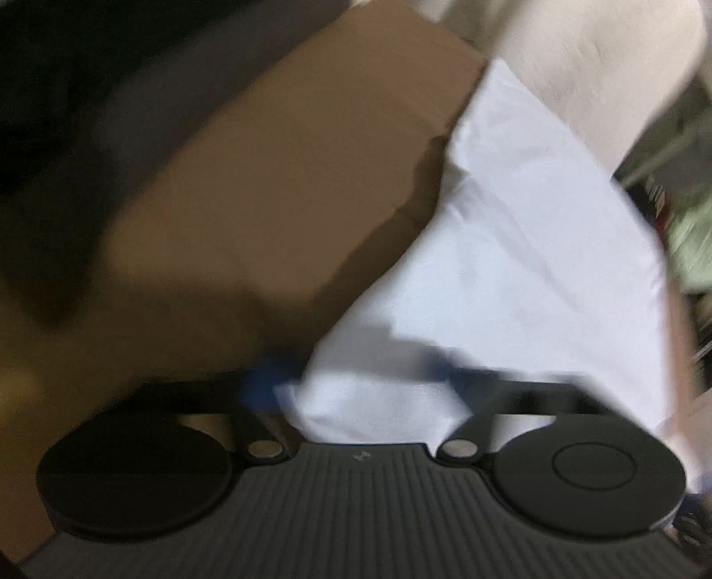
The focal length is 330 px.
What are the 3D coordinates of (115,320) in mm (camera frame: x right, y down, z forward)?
(-137, 15, 151)

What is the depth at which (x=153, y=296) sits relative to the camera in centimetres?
16.4

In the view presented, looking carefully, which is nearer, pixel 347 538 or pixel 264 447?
pixel 347 538

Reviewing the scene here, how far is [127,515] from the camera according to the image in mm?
37

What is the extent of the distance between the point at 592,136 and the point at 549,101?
0.492 feet

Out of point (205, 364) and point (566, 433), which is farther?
point (205, 364)

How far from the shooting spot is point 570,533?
0.035m

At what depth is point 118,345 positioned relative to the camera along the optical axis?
14.9 cm

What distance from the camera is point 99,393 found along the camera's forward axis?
0.137 m

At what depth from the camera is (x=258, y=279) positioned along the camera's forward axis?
0.190m

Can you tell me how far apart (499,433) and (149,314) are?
17.9 centimetres

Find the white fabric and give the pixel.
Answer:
(512, 276)

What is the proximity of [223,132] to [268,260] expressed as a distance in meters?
0.100

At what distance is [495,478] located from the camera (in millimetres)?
53

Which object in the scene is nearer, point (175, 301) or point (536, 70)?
point (175, 301)

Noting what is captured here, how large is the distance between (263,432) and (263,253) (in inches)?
5.62

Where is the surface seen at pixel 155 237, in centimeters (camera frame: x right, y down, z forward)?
(-12.2, -3.4, 17.1)

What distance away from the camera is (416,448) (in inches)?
2.52
